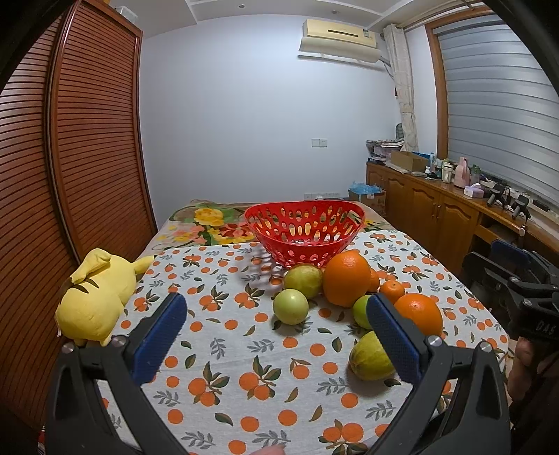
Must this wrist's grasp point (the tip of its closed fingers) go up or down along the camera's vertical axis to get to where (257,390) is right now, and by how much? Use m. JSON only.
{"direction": "down", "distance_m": 0.151}

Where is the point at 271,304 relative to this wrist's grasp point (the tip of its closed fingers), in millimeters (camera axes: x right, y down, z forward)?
(-11, 84, 211)

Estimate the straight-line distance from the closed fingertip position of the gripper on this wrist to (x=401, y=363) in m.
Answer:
0.085

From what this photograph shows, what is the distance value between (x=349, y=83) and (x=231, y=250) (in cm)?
231.3

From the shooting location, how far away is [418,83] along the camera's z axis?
146.1cm

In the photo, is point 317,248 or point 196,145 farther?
point 196,145

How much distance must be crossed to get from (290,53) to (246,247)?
2.215 meters

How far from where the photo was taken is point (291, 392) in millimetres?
198

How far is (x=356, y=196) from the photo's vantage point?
1978 mm

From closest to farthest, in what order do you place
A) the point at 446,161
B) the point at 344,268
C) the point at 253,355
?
the point at 253,355 < the point at 344,268 < the point at 446,161

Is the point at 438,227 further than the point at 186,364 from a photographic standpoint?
Yes

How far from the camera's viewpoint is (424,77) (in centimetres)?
134.3

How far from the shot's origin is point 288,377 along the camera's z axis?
0.717 feet

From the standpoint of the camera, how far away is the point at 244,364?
237 mm

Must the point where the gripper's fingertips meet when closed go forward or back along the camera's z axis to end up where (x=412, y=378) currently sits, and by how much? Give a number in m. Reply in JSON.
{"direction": "back", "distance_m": 0.074}

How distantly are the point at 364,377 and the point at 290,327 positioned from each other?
0.138 meters

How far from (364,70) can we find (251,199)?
201.7 centimetres

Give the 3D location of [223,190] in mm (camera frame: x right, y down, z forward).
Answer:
(-591, -457, 2250)

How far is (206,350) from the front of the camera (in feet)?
0.835

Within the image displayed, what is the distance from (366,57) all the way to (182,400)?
2758mm

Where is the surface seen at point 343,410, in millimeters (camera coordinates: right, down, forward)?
(72, 198, 169)

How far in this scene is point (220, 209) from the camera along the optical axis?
1.443 metres

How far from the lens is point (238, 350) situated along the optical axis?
258 millimetres

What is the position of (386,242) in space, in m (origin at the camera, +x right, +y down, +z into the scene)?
(0.278, 0.026, 0.503)

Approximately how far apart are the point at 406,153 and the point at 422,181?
0.432 meters

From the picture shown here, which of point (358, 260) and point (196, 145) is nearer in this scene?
point (358, 260)

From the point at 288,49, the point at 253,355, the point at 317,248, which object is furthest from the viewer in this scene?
the point at 288,49
